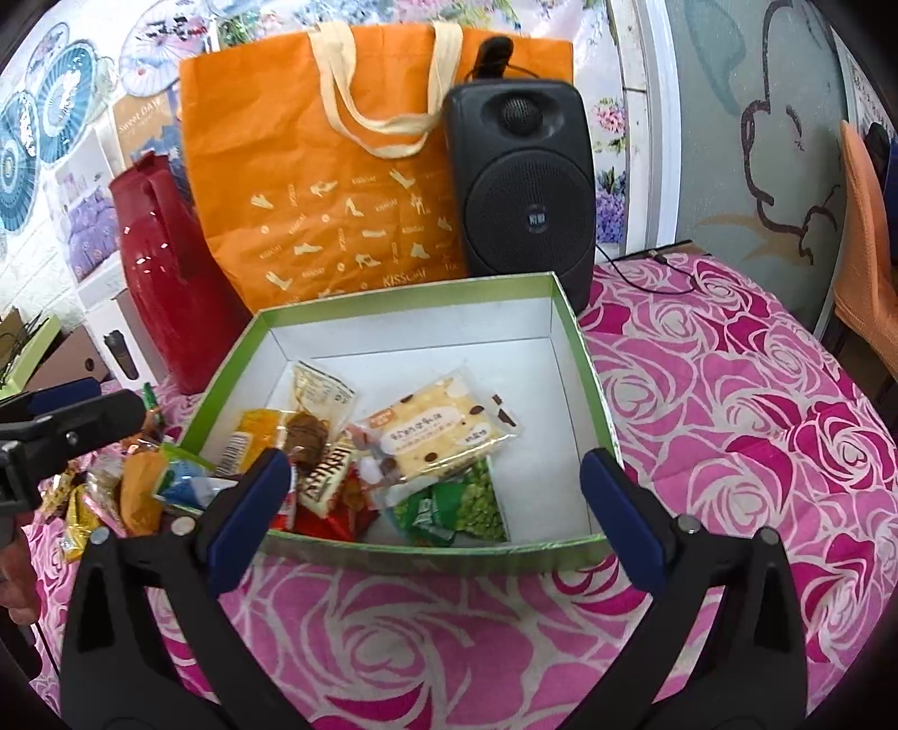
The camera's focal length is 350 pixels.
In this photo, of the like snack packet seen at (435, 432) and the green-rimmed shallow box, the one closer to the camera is the like snack packet.
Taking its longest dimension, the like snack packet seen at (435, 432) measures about 9.0 cm.
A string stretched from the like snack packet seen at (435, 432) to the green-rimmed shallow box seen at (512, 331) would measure 15.2 cm.
